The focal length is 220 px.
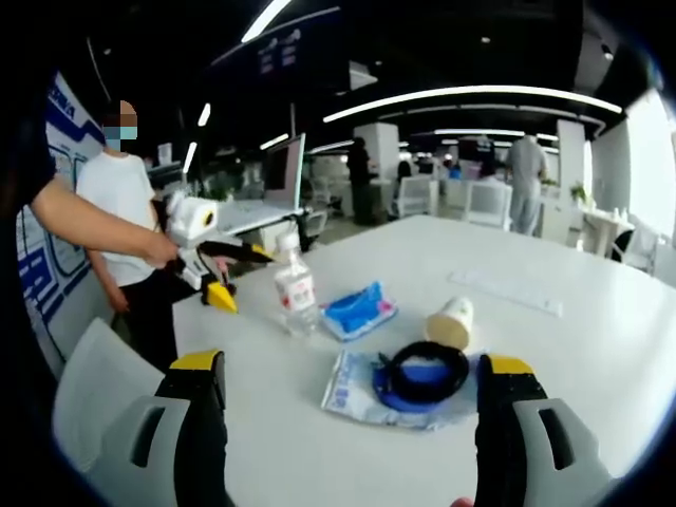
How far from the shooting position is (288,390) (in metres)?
0.254

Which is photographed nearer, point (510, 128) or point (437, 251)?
point (437, 251)

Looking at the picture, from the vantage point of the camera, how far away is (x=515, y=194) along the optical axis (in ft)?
6.433

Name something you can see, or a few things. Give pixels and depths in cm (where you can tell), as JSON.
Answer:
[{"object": "black ring", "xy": [423, 372]}, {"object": "wipes pack", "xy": [359, 310], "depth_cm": 38.7}, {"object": "bottle", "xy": [295, 287], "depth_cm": 31.5}, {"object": "flat white strip", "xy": [505, 290], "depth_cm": 41.7}, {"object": "silver packet", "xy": [359, 393], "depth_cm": 23.7}, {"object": "cup", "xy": [451, 321], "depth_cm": 27.8}]

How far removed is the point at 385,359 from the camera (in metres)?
0.264

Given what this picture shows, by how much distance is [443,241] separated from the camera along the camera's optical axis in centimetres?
74.6

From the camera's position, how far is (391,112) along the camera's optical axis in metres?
4.597

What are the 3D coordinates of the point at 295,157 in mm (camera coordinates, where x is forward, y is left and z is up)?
(635, 169, 310)

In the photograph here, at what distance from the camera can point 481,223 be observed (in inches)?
72.87

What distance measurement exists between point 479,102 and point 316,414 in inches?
219.45

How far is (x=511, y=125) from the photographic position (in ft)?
11.791

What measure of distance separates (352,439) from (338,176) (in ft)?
15.973

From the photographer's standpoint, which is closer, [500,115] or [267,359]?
[267,359]

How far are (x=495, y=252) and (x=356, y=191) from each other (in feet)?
10.082

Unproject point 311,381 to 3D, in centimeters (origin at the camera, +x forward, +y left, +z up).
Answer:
(26.8, 5.2, -17.0)

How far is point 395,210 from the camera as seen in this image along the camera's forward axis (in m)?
2.976

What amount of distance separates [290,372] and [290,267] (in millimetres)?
154

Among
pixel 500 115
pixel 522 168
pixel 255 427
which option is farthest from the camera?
pixel 500 115
